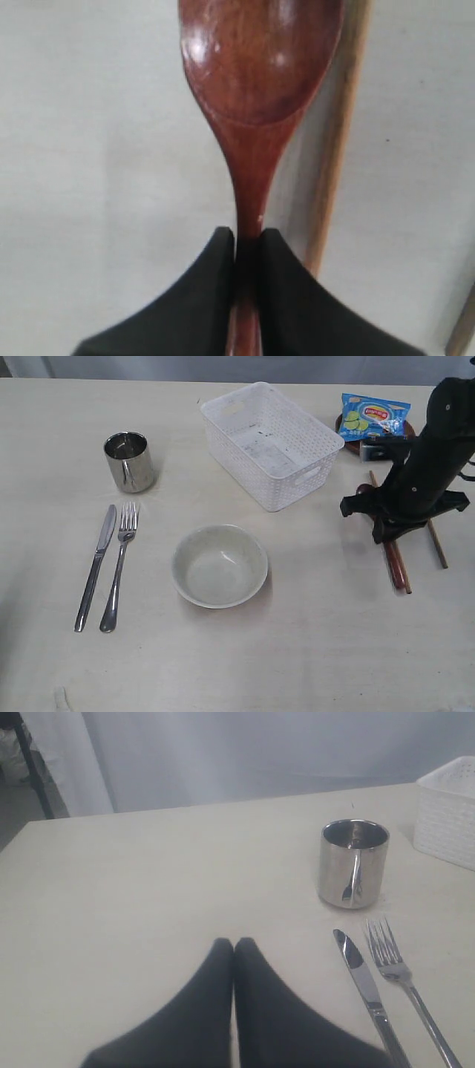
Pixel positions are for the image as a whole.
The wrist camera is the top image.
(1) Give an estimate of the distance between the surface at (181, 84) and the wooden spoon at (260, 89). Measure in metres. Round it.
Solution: About 0.03 metres, straight-line.
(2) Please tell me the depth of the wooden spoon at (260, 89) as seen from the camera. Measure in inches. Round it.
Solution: 4 inches or so.
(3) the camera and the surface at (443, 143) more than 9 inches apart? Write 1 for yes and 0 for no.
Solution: 0
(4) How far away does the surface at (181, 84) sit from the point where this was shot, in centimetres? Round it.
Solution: 12 centimetres from the camera.
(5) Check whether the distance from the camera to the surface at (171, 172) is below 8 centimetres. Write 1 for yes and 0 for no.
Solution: 0
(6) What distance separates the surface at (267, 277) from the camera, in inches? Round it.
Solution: Maybe 3 inches.
